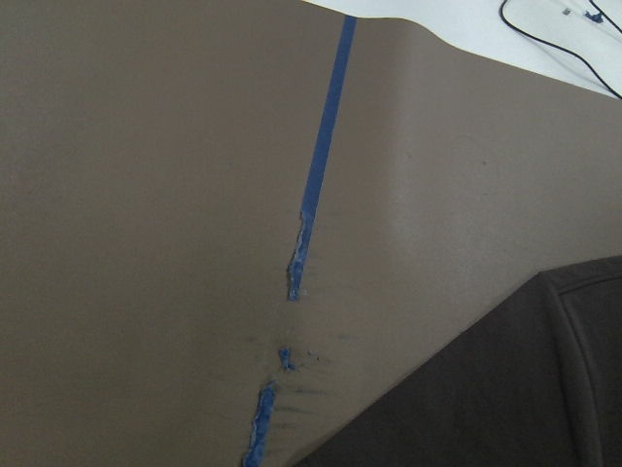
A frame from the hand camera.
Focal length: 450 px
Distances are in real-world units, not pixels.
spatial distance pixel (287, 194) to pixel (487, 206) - 14 centimetres
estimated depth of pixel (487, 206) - 32 centimetres
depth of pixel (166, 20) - 34 centimetres
